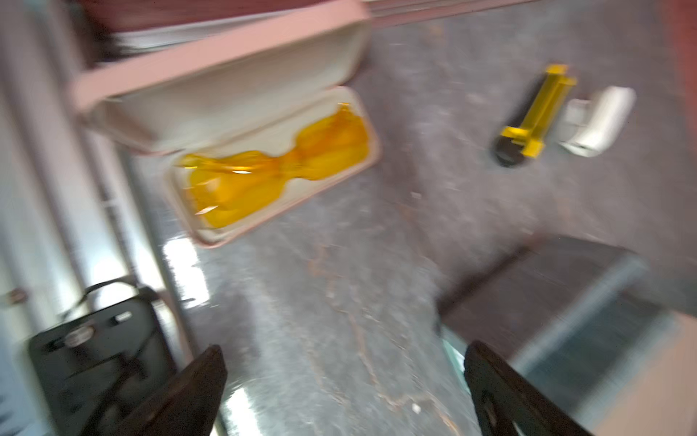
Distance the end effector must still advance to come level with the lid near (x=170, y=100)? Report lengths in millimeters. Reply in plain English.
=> Counting only the direction the gripper points, the lid near (x=170, y=100) is ahead of the jaw tips by 82 mm.
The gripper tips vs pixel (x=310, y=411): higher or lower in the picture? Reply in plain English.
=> The gripper tips are higher in the picture.
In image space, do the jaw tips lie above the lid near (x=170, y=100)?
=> No.
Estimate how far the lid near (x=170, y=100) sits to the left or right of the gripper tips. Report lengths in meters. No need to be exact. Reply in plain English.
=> The left/right gap between the gripper fingers and the lid near (x=170, y=100) measures 0.09 m left.
